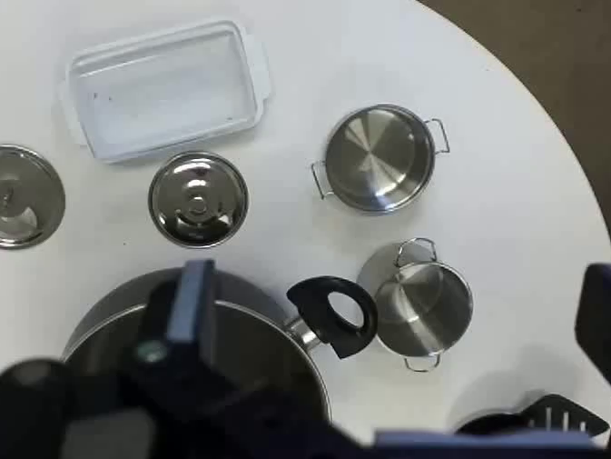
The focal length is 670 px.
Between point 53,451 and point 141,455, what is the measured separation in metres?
0.026

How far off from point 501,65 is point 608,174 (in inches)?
41.81

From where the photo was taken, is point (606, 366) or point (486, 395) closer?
point (606, 366)

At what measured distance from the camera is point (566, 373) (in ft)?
2.432

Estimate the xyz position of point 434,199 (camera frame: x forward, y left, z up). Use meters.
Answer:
(0.656, -0.125, 0.030)

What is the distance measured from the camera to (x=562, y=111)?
149.6cm

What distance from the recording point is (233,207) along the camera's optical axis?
0.632 metres

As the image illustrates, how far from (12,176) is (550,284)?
0.542 meters

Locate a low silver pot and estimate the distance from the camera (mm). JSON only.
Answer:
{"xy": [379, 158], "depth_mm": 604}

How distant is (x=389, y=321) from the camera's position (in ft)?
2.061

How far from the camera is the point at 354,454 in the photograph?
0.089 meters

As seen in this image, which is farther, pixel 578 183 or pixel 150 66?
pixel 578 183

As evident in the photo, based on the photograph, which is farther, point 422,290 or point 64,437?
point 422,290

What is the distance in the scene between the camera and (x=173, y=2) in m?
0.576

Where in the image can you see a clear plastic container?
[163, 91]

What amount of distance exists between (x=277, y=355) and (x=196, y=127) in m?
0.224

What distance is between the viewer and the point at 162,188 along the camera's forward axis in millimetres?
620

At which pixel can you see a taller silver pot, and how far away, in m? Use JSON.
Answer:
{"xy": [424, 310], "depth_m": 0.629}

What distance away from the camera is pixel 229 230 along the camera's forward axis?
63.7 centimetres

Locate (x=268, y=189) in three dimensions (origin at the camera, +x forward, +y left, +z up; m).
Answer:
(0.632, 0.036, 0.038)
